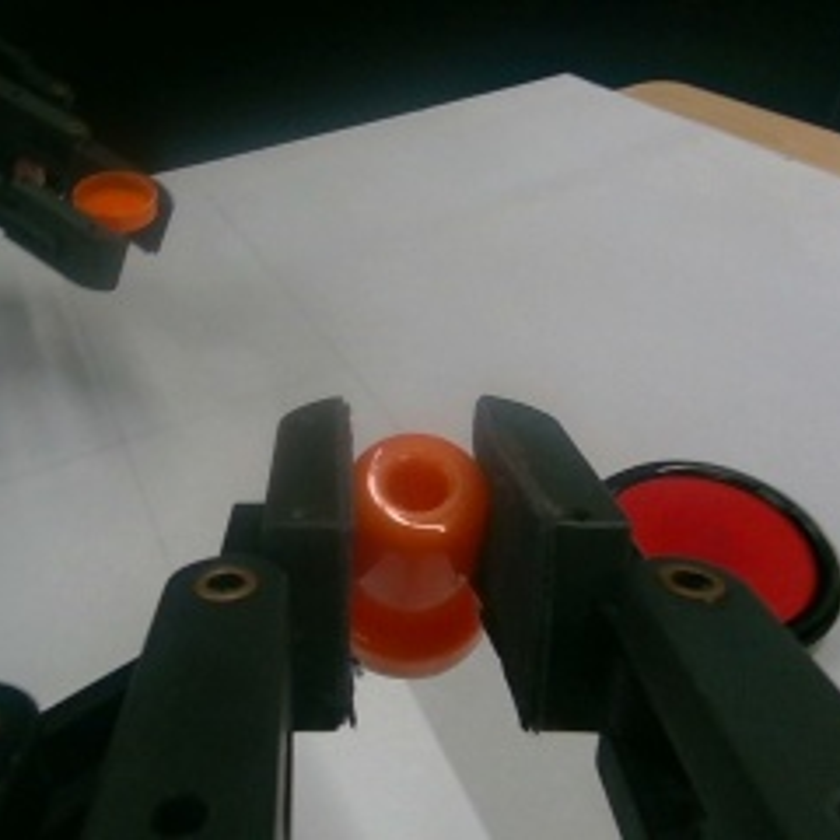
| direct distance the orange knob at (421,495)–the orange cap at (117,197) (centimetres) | 19.2 |
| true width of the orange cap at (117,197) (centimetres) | 2.5 |
